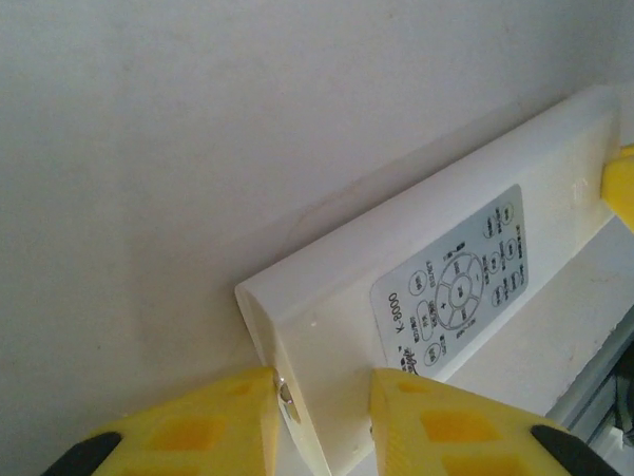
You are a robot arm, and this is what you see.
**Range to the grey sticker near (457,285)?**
10.8 cm

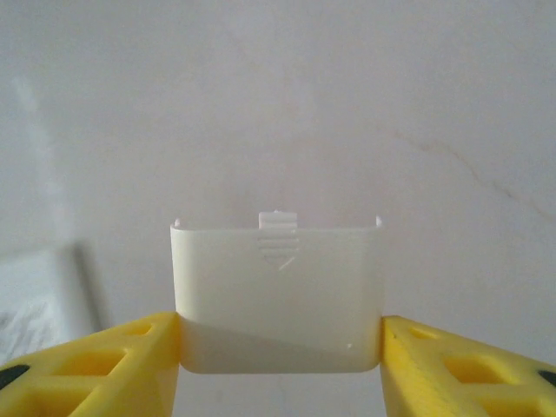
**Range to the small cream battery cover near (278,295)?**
8.3 cm

